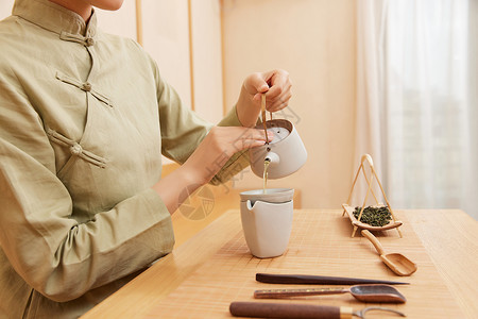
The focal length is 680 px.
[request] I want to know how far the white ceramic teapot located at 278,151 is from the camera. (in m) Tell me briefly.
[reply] 0.976 m from the camera.
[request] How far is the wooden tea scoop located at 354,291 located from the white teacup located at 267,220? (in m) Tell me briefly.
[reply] Around 0.186 m.
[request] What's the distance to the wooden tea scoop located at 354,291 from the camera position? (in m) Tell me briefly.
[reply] Somewhere near 0.778 m.
